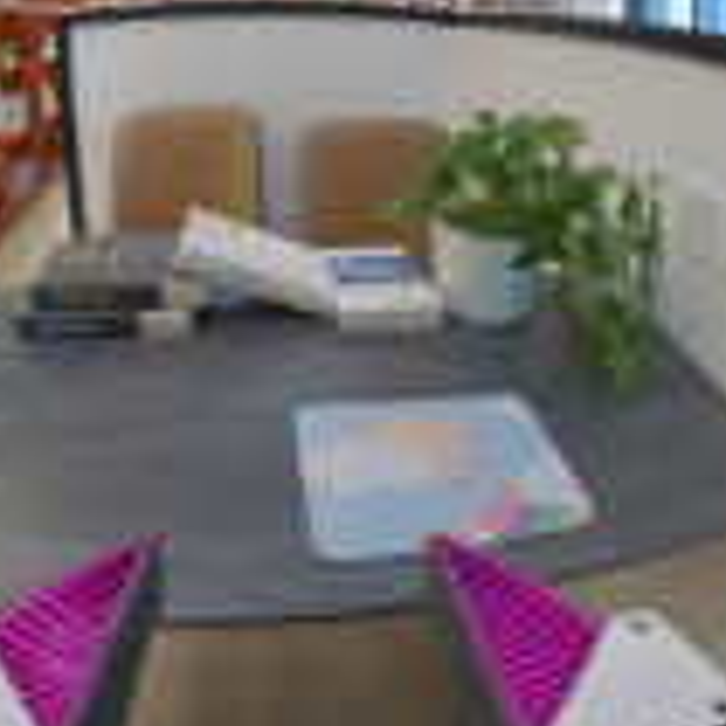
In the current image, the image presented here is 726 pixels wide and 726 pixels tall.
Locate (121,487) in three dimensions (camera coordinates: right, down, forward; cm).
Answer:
(-21.0, 11.4, 49.8)

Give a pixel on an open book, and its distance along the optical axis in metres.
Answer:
[259,252], 0.790 metres

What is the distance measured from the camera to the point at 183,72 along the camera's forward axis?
150.1 centimetres

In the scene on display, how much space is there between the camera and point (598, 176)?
27.42 inches

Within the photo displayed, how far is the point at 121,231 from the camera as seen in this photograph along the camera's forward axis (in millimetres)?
1501

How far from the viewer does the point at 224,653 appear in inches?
44.37

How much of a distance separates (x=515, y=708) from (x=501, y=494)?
460mm

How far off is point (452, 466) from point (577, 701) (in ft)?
1.58

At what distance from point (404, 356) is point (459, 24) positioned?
122.3 centimetres

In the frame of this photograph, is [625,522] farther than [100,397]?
No

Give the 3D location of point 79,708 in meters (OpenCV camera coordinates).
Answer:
(-0.043, 0.058, 0.078)

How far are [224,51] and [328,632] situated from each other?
59.17 inches

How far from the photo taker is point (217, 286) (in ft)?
2.66

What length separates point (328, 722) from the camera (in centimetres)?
101.5

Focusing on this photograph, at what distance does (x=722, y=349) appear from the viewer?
70.3 cm

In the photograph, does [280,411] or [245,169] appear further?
[245,169]

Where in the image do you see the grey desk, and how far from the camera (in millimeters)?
(169, 473), 521 millimeters

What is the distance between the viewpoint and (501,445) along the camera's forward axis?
0.59 m

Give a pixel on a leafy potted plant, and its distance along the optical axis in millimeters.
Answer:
(549, 217), 670 millimeters

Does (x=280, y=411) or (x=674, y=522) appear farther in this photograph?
(x=280, y=411)
